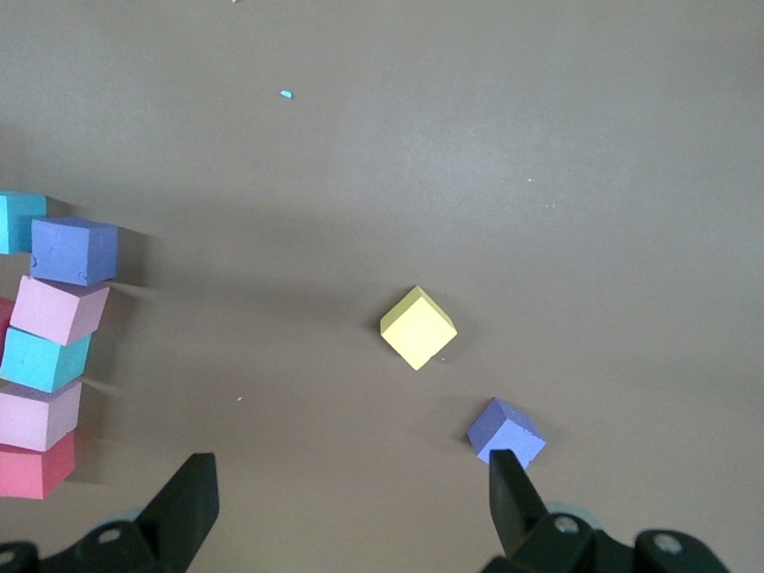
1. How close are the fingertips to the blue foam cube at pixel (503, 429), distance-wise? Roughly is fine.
41 cm
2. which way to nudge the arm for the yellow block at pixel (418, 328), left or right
right
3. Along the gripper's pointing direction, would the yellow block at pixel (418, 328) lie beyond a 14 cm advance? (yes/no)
yes
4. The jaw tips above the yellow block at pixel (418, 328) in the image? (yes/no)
no
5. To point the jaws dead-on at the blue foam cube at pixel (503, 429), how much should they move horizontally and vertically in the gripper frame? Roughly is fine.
15 cm right, 14 cm down
